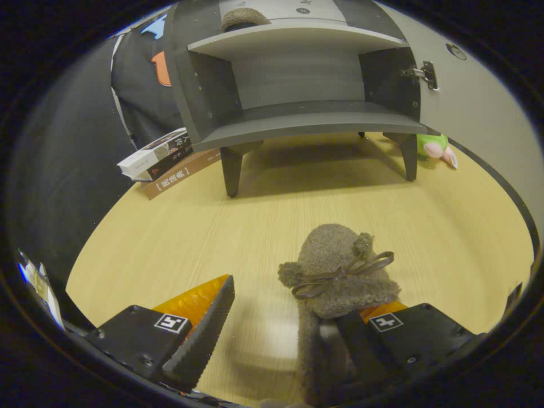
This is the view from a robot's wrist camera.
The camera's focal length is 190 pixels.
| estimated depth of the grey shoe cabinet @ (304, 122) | 0.218 metres |
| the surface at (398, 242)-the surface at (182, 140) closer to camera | The surface at (398, 242) |
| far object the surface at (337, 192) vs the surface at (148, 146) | The surface at (148, 146) |
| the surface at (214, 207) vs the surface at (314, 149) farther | The surface at (314, 149) |
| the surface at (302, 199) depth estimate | 0.294 metres |
